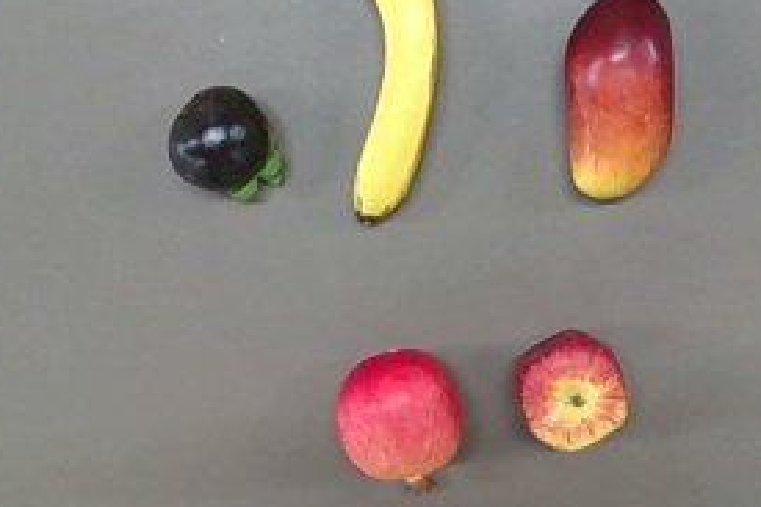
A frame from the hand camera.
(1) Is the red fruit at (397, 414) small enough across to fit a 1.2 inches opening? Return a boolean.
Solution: False
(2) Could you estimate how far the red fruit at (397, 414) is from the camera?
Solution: ~61.9 centimeters
